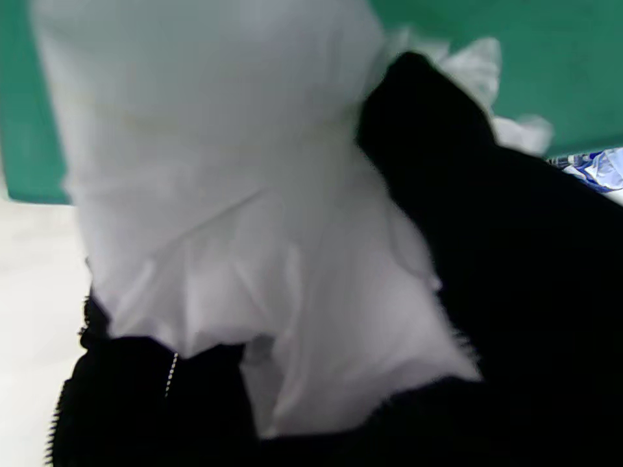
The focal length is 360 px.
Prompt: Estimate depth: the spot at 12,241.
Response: 28.6 cm

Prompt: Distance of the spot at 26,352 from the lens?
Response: 29.3 cm

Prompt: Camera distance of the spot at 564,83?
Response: 12.5 cm

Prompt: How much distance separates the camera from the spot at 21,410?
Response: 28.8 cm

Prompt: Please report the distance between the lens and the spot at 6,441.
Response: 28.0 cm

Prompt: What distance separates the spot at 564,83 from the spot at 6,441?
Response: 44.0 cm

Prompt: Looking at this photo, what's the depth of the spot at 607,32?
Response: 11.0 cm

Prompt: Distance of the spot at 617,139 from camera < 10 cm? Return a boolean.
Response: false

